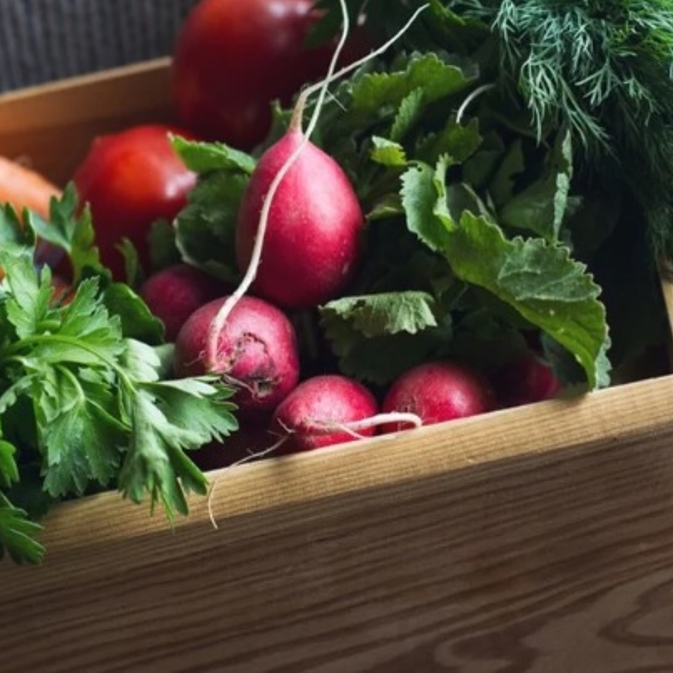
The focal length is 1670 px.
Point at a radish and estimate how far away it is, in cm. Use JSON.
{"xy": [308, 207], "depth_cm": 51.7}
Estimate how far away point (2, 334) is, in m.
0.488
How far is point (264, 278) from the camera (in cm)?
53.0
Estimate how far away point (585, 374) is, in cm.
49.6
